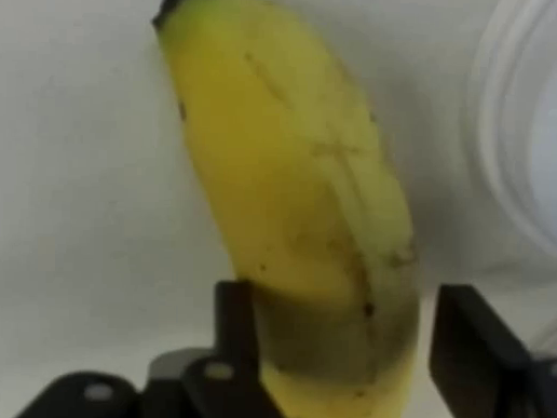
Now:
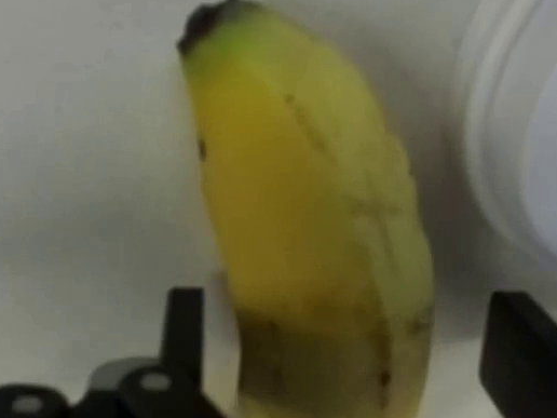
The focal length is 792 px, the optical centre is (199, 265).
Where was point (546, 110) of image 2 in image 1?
[554, 96]
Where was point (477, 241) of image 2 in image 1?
[485, 223]
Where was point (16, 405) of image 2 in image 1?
on the gripper
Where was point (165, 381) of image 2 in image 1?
on the gripper
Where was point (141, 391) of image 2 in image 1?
on the gripper
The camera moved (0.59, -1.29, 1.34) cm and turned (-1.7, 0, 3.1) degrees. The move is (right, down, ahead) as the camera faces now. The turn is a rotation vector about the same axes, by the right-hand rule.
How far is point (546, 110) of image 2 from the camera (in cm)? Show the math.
In image 1: (554, 96)
Lens distortion: small
Without the rotation = (554, 96) rotated by (1.7, 0, -3.1) degrees = (546, 52)
Disparity in y = 52 − 110 = -58 px
Pixels from centre = 52 − 265 = -213 px
Depth = (focal length × move down − pixels from centre × move ahead) / disparity = (792 × (-1.29) − (-213) × 1.34) / (-58) = (-1021.68 − (-285.42)) / (-58) = -736.26 / (-58) = 12.7 cm
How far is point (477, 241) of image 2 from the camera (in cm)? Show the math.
In image 1: (485, 223)
Lens distortion: small
Without the rotation = (485, 223) rotated by (1.7, 0, -3.1) degrees = (482, 184)
Disparity in y = 184 − 241 = -57 px
Pixels from centre = 184 − 265 = -81 px
Depth = (focal length × move down − pixels from centre × move ahead) / disparity = (792 × (-1.29) − (-81) × 1.34) / (-57) = (-1021.68 − (-108.54)) / (-57) = -913.14 / (-57) = 16.0 cm
